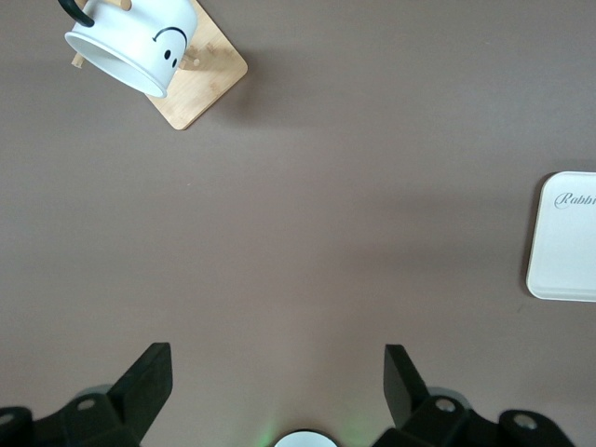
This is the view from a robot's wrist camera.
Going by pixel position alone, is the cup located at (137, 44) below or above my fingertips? above
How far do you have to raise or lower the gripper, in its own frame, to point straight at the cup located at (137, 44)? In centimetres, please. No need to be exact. up: 21 centimetres
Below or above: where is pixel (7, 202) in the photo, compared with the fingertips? above
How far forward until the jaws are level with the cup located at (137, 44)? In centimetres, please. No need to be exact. 17 centimetres
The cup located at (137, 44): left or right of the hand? left
